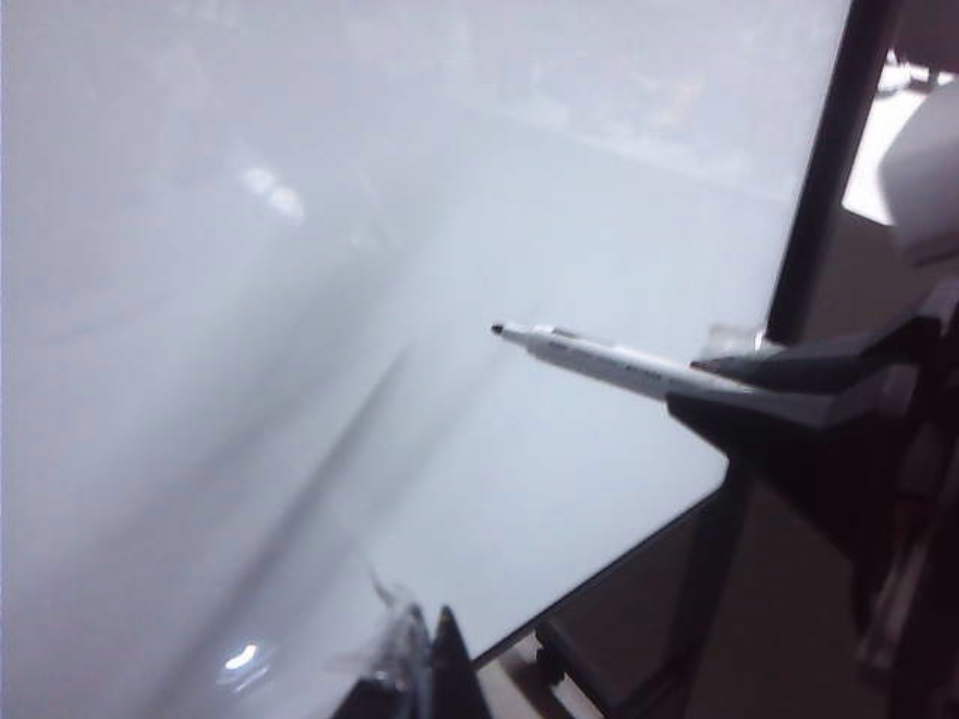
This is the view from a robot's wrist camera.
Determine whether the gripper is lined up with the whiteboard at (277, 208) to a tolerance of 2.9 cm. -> No
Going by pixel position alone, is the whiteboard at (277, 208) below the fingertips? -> No.
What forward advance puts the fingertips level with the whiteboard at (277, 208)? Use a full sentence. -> Only counting the approach direction, the whiteboard at (277, 208) is forward of the fingertip plane by 7.3 in.
